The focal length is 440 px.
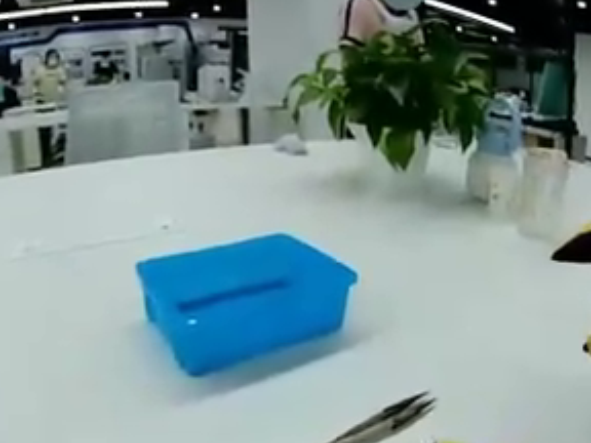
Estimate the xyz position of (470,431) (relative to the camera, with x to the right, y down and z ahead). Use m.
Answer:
(0.136, 0.147, 0.273)

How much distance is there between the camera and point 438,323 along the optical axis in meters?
0.412

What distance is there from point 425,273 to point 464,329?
0.120 meters

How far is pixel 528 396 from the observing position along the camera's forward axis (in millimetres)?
305

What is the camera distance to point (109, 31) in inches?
180.00

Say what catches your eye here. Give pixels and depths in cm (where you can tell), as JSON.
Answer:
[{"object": "blue container", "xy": [247, 296]}, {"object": "white tabletop", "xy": [52, 380], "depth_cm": 28.7}, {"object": "potted plant", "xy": [397, 93], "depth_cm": 68.4}]

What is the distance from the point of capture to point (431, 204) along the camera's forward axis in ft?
2.631

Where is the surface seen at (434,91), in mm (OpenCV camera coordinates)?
(250, -224, 712)

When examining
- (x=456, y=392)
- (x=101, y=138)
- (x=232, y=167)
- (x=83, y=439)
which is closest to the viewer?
(x=83, y=439)

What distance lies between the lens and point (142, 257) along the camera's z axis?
52.2 centimetres

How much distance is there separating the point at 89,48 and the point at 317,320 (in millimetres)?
5276

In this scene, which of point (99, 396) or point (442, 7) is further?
point (442, 7)

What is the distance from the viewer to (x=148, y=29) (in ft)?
15.650

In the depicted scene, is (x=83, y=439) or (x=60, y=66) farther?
(x=60, y=66)

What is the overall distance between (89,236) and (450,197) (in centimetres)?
67.7

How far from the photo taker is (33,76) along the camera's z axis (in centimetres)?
404.1

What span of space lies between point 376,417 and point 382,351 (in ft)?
0.277

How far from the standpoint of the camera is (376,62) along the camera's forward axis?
747 mm
